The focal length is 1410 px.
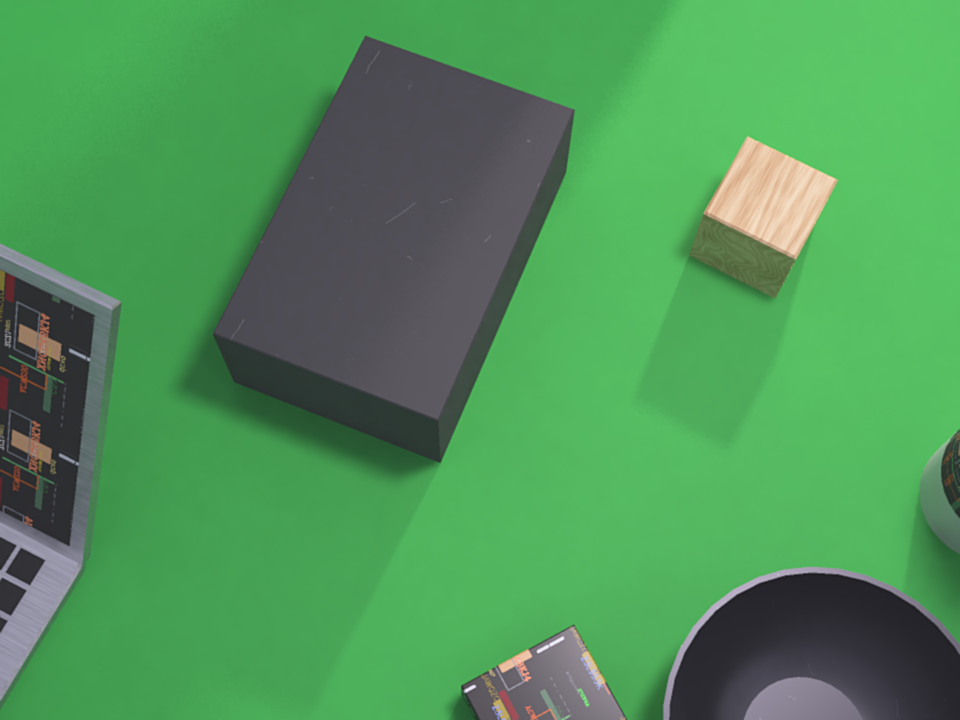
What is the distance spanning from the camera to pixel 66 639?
0.79 m

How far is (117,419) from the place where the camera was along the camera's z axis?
83.6cm

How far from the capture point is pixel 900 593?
29.36 inches

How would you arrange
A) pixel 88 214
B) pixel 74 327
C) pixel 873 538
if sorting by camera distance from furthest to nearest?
pixel 88 214 → pixel 873 538 → pixel 74 327

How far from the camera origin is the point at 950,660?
742 mm

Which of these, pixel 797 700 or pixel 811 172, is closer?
pixel 797 700

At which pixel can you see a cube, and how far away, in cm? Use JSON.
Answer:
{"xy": [761, 216], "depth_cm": 82.3}

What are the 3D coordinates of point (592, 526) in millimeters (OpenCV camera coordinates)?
(65, 96, 816)

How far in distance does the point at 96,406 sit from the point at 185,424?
0.387ft

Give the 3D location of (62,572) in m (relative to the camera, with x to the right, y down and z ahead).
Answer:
(-0.234, 0.119, 0.791)

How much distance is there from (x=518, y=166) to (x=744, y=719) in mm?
333

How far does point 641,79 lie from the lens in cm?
92.4

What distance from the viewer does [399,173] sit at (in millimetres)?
809

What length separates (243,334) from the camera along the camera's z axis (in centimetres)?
77.3

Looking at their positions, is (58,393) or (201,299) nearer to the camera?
(58,393)

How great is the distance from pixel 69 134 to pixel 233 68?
0.11 m

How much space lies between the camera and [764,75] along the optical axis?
92.6cm

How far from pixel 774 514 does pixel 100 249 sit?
1.441 feet
